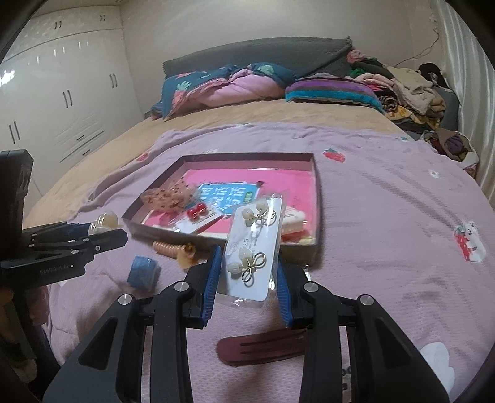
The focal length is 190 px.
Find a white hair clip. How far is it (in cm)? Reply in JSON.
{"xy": [262, 205], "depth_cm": 12.5}
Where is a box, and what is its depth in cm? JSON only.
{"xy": [287, 174], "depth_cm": 36.6}
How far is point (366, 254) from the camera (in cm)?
19.4
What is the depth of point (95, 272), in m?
0.225
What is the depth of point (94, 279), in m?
0.216
